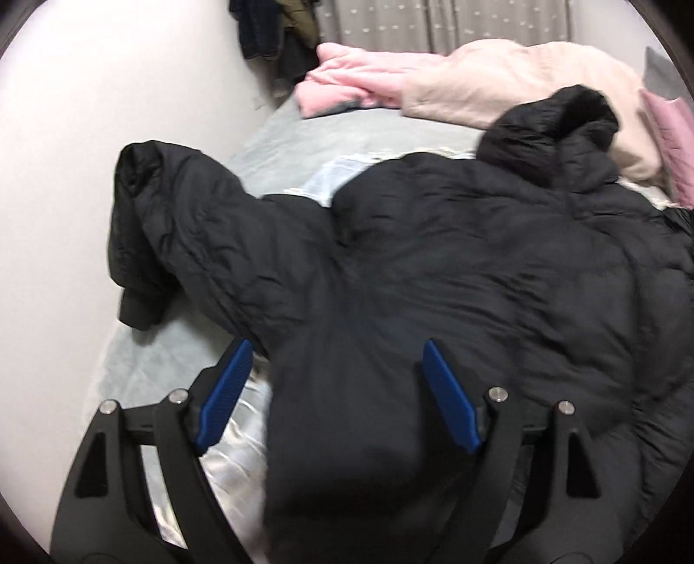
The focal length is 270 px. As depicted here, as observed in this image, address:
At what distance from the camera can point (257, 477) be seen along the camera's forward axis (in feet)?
0.523

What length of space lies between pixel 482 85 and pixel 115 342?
35.18 inches

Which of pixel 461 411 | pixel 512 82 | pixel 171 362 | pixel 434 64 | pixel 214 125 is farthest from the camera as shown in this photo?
pixel 214 125

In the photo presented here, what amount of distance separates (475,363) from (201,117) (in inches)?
60.36

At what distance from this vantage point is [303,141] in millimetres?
560

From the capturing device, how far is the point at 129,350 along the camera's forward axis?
251 millimetres

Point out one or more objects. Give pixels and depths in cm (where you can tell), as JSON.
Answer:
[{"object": "white wall", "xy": [87, 129]}, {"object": "pink garment", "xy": [342, 87], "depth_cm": 64.1}, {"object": "beige duvet", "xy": [512, 73]}, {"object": "large black puffer jacket", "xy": [477, 269]}]

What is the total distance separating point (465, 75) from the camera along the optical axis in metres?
0.499

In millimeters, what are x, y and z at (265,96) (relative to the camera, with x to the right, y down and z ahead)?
(-554, -1369, 1635)

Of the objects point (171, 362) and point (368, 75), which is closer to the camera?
point (171, 362)

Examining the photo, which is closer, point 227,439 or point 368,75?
point 227,439

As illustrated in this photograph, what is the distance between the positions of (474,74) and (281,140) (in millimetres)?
549

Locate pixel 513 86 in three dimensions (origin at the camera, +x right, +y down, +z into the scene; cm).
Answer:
(44.2, -48.6, 44.2)

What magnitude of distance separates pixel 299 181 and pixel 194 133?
108.3cm

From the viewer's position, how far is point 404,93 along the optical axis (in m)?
0.561

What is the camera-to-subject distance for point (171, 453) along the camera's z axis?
46 mm

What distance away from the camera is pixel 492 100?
46.0 centimetres

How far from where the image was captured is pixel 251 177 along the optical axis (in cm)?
47.3
